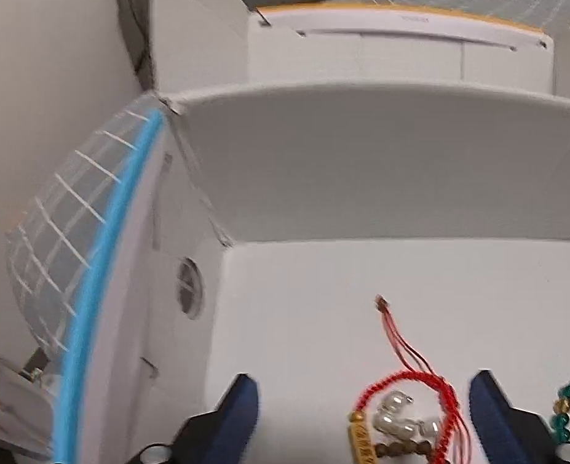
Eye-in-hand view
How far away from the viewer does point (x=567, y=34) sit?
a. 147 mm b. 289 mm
b
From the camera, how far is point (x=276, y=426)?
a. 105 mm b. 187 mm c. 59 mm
b
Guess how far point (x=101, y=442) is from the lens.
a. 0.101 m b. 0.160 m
a
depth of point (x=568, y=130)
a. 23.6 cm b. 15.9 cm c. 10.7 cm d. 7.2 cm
b
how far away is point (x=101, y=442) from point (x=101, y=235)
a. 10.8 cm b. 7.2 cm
b
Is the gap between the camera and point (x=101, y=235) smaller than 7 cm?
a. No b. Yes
a
